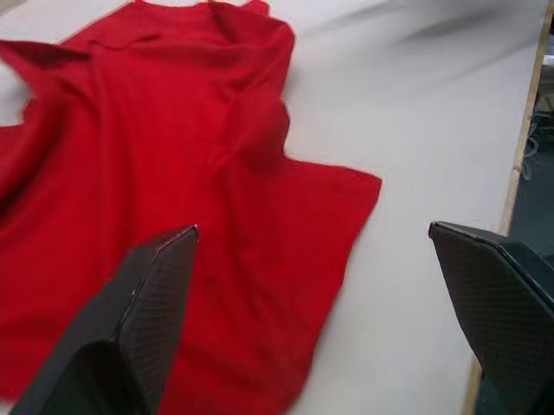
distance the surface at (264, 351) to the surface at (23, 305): 5.6 inches
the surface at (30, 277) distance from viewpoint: 7.9 inches
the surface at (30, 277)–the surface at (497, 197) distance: 11.0 inches
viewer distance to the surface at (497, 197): 7.8 inches
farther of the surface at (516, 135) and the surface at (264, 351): the surface at (516, 135)
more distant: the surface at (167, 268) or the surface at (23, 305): the surface at (23, 305)
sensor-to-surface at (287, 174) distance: 8.5 inches
